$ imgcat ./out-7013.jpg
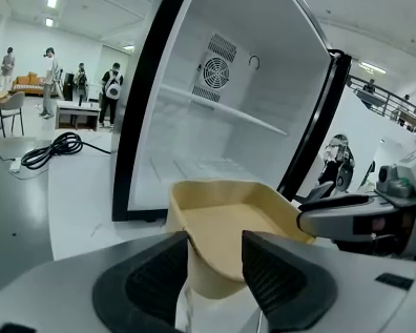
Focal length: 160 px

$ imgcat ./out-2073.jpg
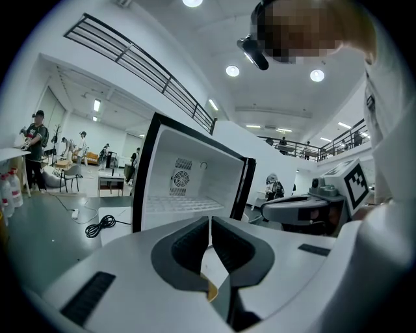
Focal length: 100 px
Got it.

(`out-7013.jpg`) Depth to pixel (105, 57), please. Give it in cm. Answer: 345.4 centimeters.
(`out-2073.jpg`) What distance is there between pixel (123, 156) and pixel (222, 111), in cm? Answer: 539.5 centimeters.
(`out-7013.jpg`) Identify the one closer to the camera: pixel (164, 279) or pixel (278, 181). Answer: Pixel (164, 279).
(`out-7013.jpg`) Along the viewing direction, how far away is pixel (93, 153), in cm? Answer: 38.9 centimeters.
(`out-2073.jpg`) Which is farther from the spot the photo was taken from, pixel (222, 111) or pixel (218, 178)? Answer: Pixel (222, 111).
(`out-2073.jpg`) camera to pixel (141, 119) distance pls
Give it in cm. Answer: 301.7 centimeters.
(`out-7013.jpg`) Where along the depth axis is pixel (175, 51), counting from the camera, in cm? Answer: 31.5 centimeters.
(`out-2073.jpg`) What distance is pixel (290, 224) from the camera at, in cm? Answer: 11.1 centimeters.
